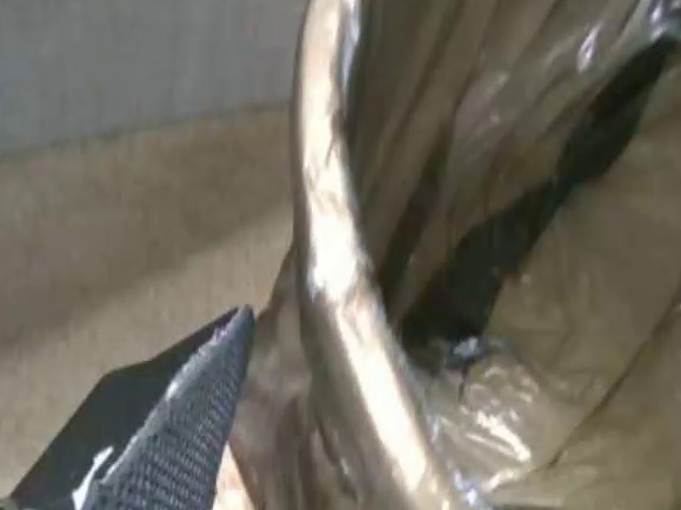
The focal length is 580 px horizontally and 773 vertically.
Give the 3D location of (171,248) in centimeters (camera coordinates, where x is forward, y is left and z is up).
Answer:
(38.9, 10.7, 0.2)

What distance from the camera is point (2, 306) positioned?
341mm

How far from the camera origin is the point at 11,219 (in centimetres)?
36.8

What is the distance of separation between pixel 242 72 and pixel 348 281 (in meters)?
0.353

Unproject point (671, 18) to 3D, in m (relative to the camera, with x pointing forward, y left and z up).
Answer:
(0.216, -0.131, 0.071)

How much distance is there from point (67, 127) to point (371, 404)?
1.164 ft

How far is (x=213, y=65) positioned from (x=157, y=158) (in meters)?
0.062

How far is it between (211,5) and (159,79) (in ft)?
0.177

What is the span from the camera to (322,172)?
3.99 inches

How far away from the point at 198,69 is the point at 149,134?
0.175 feet

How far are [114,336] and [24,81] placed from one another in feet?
0.377

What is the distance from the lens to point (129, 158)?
0.414 meters

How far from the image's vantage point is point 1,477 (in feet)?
0.981

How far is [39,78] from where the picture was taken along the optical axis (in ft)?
1.149

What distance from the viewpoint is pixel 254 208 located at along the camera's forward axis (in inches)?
16.61

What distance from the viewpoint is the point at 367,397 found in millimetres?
87

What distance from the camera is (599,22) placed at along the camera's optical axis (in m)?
0.224

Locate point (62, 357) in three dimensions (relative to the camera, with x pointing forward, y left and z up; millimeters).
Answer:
(336, 151, -44)
